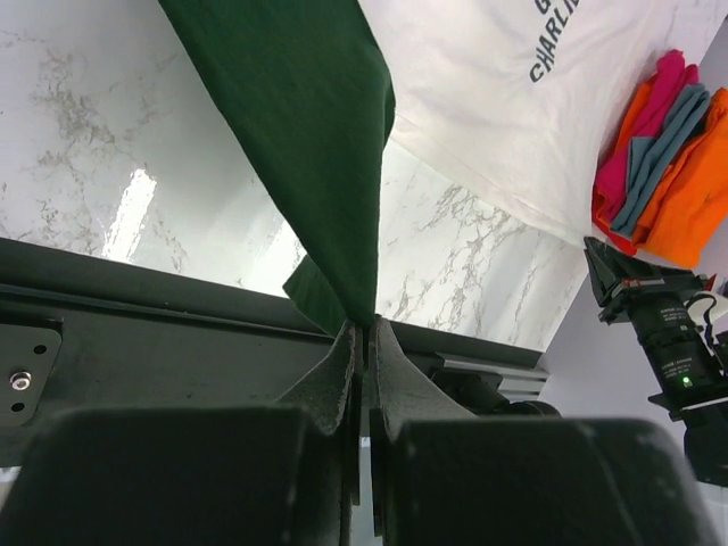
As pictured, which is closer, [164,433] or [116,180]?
[164,433]

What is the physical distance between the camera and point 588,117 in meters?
0.578

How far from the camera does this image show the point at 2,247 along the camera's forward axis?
0.800 ft

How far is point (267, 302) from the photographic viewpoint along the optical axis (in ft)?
1.224

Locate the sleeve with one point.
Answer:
(307, 137)

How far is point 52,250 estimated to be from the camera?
25.9 centimetres

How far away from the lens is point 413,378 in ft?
0.312

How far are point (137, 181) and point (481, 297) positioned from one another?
438mm

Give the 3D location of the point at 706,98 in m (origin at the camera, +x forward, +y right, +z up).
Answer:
(0.552, 0.421, 0.221)

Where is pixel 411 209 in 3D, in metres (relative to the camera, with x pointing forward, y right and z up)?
(0.436, 0.039, 0.063)

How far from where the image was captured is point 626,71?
59.1cm

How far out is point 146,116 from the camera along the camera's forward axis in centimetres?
26.0

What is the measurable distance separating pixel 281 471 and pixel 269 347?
0.369 metres

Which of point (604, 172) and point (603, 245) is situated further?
point (604, 172)

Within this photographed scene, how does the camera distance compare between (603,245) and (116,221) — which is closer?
(116,221)

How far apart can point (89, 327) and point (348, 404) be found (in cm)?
27.2

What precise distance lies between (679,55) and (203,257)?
0.657 metres

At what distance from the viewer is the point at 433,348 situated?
569 mm
